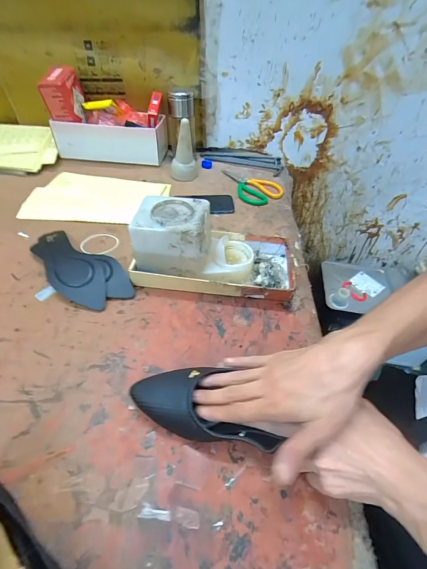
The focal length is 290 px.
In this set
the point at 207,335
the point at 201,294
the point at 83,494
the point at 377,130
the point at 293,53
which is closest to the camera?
the point at 83,494

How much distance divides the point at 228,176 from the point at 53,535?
0.780 meters

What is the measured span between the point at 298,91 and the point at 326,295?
2.067 ft

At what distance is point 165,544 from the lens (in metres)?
0.283

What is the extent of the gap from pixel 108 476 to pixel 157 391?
10.1cm

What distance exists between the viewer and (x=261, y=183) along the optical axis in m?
0.774

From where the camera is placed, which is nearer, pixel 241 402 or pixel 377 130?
pixel 241 402

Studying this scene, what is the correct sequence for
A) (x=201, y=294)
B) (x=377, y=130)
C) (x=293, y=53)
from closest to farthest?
(x=201, y=294) < (x=293, y=53) < (x=377, y=130)

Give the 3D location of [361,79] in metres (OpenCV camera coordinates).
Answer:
(0.388, -0.539, 0.772)

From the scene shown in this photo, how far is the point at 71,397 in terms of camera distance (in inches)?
14.84

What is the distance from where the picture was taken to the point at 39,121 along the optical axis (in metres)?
0.877

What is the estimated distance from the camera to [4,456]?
13.06 inches

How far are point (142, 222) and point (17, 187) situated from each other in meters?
0.503

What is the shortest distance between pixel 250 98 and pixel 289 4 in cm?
20.2

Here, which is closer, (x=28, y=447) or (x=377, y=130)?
(x=28, y=447)

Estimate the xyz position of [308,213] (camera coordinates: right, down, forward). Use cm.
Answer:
(34.2, -25.8, 106.0)

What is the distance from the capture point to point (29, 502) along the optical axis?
0.990 ft

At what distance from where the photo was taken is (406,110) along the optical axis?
2.672 ft

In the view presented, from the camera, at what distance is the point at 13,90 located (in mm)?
809

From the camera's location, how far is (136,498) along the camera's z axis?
30.6 centimetres

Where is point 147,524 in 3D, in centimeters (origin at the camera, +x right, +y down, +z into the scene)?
(-6.6, 24.1, 29.2)

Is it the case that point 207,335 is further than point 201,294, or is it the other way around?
point 201,294

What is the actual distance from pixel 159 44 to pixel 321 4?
395 millimetres
